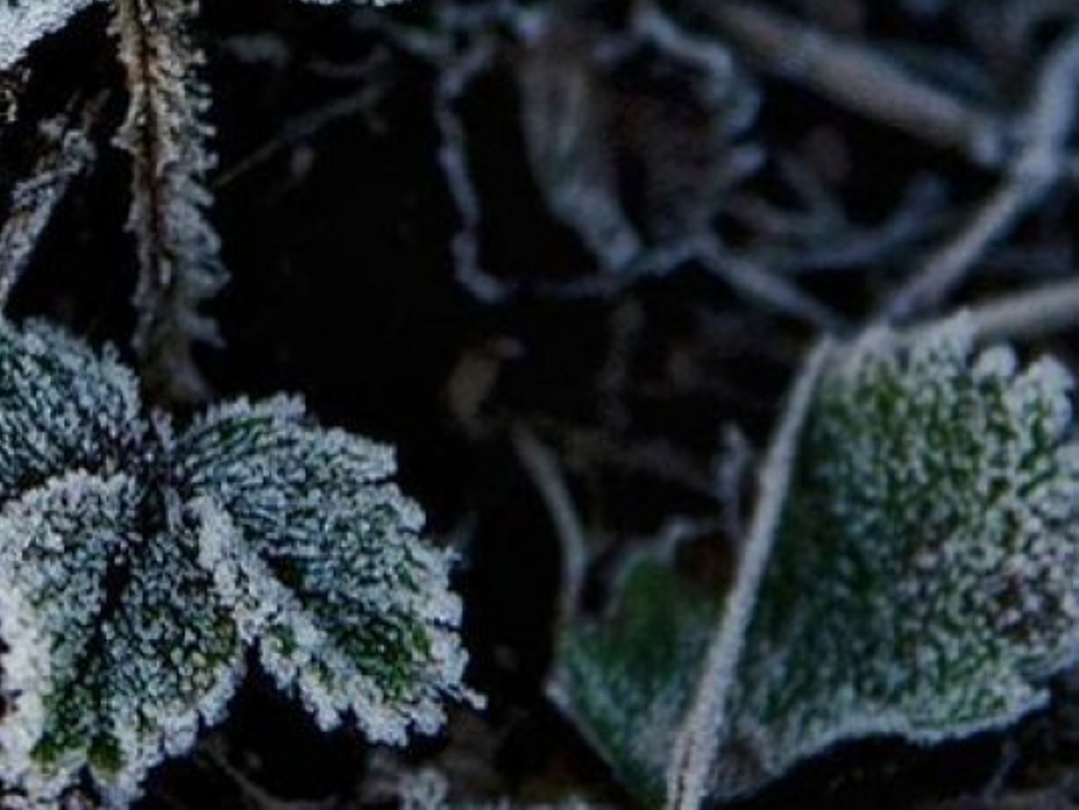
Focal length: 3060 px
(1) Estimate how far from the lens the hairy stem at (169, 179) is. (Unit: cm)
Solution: ~20 cm
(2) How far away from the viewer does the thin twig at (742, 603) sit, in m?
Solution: ~0.21 m
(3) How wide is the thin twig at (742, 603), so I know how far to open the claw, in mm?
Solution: ~2 mm
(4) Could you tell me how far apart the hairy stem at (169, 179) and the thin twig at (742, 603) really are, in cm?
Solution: ~5 cm
